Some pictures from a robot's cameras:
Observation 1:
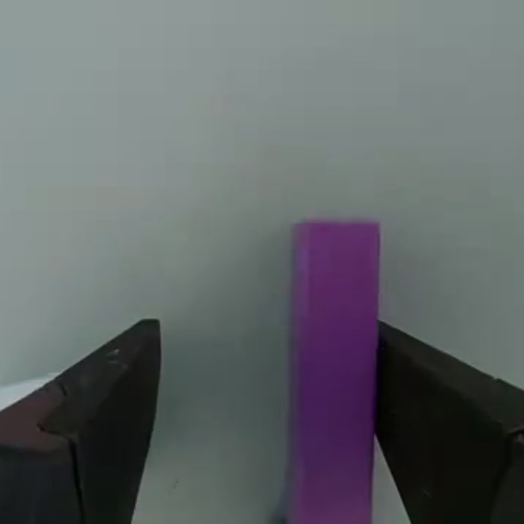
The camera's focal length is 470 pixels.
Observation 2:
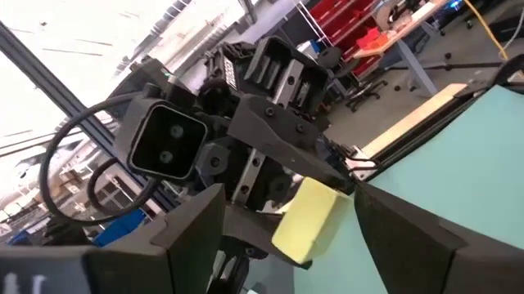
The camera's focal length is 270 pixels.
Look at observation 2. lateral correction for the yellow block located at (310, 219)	right 1 centimetre
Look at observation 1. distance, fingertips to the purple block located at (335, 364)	2 centimetres
